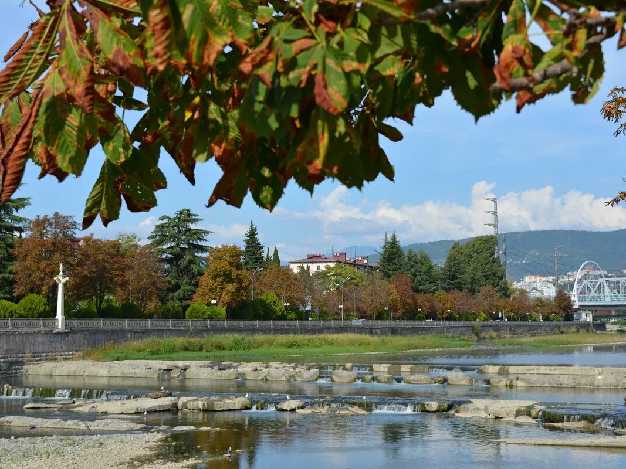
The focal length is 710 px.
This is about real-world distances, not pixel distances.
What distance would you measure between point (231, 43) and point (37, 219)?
54033 mm

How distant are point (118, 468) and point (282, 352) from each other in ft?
130

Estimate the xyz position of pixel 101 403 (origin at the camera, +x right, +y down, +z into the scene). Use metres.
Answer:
(-7.97, 6.37, 26.49)

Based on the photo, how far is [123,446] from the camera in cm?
1901

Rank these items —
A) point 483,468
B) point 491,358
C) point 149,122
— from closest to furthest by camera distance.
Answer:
point 149,122
point 483,468
point 491,358

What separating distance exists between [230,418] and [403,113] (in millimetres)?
23557

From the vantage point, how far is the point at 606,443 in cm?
1964

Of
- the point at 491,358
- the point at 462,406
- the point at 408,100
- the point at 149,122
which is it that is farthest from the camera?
the point at 491,358

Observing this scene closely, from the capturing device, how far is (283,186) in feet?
7.72

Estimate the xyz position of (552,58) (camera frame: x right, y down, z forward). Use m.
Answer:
(0.63, -0.46, 1.86)

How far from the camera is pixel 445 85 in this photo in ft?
6.58

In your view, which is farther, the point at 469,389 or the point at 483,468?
the point at 469,389

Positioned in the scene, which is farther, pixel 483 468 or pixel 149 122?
pixel 483 468

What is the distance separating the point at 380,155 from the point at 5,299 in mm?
58932

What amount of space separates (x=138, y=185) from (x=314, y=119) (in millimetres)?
1081

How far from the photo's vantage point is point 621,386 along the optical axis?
105 ft

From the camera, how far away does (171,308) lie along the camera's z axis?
6459cm

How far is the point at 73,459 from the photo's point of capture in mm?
17316

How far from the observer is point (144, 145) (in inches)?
105

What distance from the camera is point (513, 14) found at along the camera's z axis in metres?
1.86

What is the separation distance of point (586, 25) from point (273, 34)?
2.71 ft

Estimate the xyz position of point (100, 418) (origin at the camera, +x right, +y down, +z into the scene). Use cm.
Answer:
(-730, 633, 2422)

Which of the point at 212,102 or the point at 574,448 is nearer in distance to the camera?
the point at 212,102
